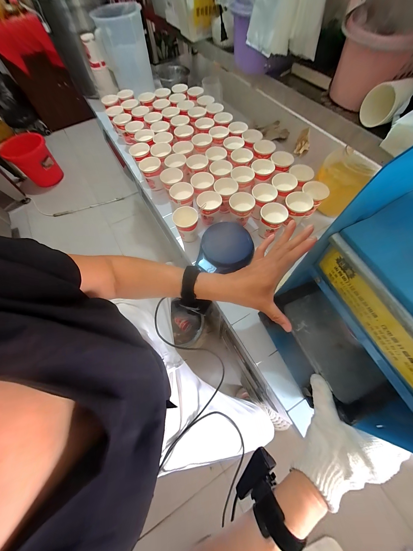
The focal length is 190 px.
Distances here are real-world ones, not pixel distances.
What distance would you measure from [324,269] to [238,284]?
13.5 centimetres

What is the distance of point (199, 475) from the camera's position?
0.946m

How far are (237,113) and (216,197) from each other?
2.103ft

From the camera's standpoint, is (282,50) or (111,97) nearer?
(282,50)

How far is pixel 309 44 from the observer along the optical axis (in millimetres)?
433

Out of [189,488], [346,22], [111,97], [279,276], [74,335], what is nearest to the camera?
[74,335]

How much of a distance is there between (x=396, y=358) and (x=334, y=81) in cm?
62.6

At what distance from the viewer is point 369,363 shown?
0.290 m

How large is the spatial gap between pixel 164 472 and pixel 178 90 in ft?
4.189

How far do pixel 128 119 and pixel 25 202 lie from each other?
5.803 feet

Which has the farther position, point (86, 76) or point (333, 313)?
point (86, 76)

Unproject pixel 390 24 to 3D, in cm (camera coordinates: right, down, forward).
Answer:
(35.5, -48.3, 37.0)

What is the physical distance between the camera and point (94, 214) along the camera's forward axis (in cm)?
178.0

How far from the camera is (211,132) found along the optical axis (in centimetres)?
67.6

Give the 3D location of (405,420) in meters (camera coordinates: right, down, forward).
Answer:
(0.230, 0.168, 0.222)

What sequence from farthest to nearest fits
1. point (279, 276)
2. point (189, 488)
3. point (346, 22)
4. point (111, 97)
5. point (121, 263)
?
1. point (189, 488)
2. point (111, 97)
3. point (346, 22)
4. point (121, 263)
5. point (279, 276)

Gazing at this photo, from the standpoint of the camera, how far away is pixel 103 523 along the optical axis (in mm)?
175

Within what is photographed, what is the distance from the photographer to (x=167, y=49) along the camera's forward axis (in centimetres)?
119.0

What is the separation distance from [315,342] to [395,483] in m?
1.325

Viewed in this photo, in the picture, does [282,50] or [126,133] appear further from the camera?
[126,133]

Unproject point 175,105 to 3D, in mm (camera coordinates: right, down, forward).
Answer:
(-123, -672, 758)

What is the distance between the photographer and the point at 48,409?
0.165 meters

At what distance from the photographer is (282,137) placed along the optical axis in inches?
29.64
